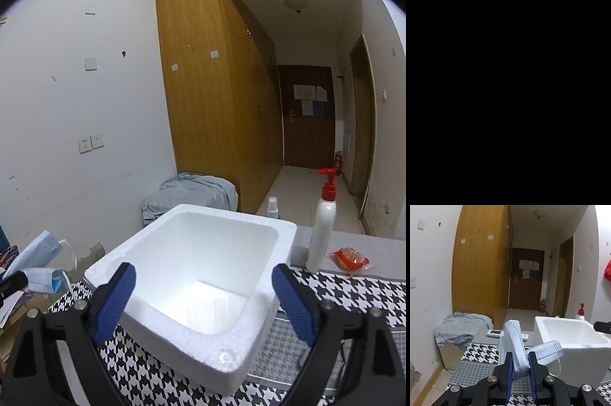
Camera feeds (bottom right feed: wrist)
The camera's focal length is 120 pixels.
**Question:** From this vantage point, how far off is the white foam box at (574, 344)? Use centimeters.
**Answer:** Approx. 18.8 cm

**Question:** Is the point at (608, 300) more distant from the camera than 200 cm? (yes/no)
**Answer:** No

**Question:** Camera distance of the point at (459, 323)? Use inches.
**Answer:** Approx. 50.8 in

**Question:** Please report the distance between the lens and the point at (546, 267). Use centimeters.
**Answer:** Approx. 379.1 cm

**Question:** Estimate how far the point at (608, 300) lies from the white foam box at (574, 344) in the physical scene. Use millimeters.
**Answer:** Approx. 1639 mm

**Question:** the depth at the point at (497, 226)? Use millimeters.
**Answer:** Approx. 1289 mm

